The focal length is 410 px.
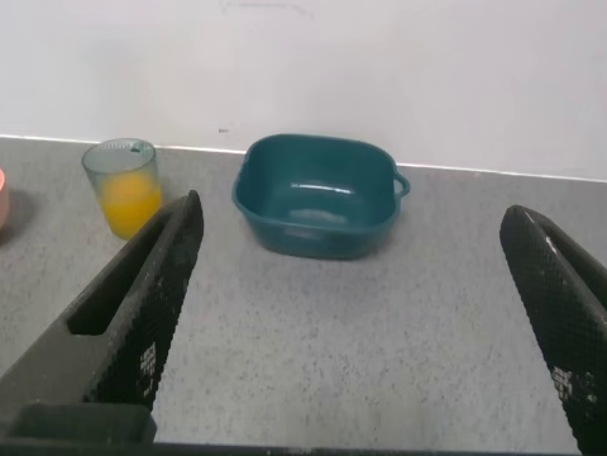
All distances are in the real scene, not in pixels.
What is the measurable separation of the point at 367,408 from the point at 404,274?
7.48 inches

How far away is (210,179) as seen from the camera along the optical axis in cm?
67.0

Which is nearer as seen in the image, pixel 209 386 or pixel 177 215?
pixel 177 215

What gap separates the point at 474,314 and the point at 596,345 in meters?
0.434

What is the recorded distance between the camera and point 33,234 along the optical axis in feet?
1.812

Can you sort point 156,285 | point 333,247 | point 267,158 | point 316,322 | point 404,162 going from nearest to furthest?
1. point 156,285
2. point 316,322
3. point 333,247
4. point 267,158
5. point 404,162

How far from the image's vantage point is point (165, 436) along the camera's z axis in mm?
362

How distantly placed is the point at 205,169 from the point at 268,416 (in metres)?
0.435

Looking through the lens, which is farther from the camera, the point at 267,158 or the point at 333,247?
the point at 267,158

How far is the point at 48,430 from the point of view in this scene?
0.197ft

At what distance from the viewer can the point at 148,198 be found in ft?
1.724

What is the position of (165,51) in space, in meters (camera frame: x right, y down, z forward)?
(-0.212, -0.271, 0.637)

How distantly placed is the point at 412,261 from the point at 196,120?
42.8cm

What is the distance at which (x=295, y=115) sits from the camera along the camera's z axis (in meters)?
0.686

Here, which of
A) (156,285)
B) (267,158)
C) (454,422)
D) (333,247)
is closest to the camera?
(156,285)

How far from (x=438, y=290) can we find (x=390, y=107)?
1.043 ft

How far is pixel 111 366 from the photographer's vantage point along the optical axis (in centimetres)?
7.2

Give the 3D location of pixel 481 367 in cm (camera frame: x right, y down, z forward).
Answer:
(18.9, 14.8, 42.5)

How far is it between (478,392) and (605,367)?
1.239 ft

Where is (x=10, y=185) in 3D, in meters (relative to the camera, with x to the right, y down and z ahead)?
(-0.444, -0.064, 0.633)

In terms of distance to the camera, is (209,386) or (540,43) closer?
(209,386)

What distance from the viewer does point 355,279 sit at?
516 millimetres

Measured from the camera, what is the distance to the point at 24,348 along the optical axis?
1.390 ft
